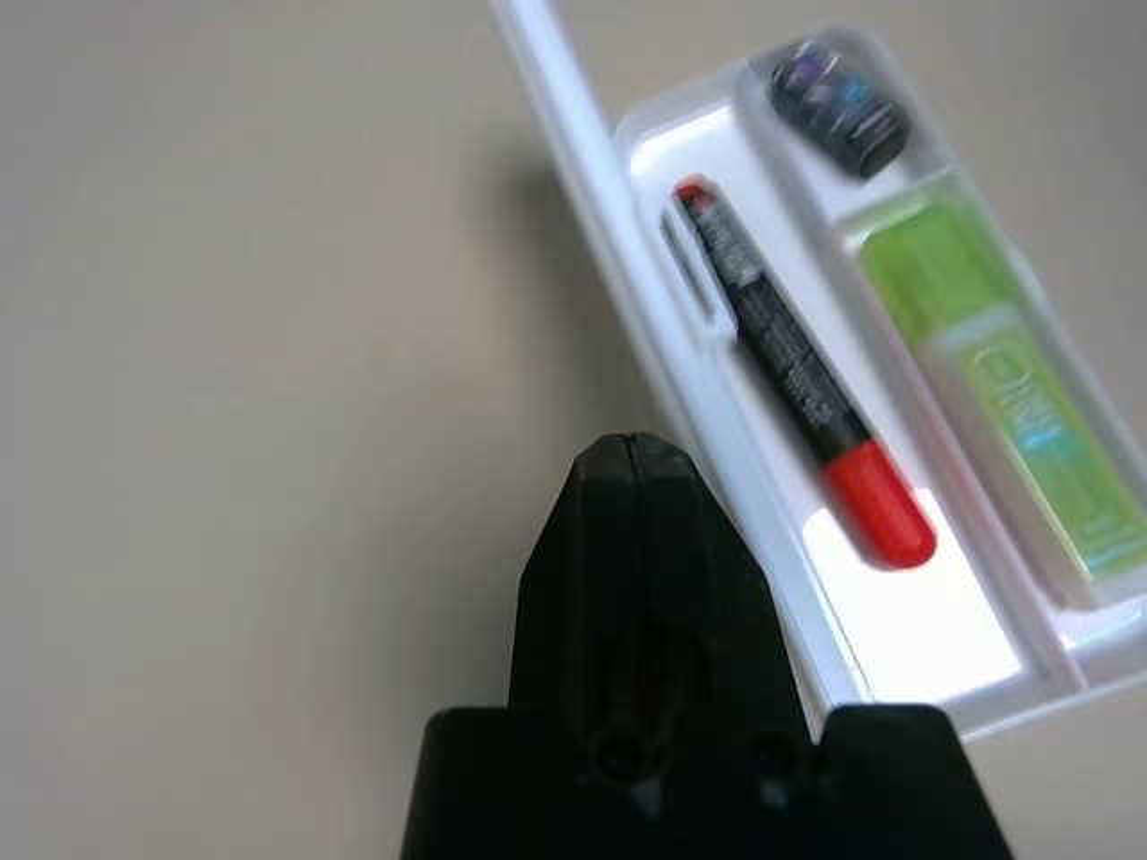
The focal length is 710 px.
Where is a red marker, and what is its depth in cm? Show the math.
Location: (873, 493)
Opposite edges: (684, 184), (916, 565)
Size in the image = sqrt((916 - 684)^2 + (565 - 184)^2) = 446 px
Actual size ≈ 12.8 cm
Depth = focal length * actual size / size in the image = 710 * 12.8 / 446 = 20.4 cm
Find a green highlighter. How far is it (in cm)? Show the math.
Location: (945, 282)
Opposite edges: (907, 211), (1118, 598)
Size in the image = sqrt((1118 - 907)^2 + (598 - 211)^2) = 441 px
Actual size ≈ 12.1 cm
Depth = focal length * actual size / size in the image = 710 * 12.1 / 441 = 19.5 cm
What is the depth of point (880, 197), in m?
0.222
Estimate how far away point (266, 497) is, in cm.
22.5
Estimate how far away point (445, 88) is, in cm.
25.8
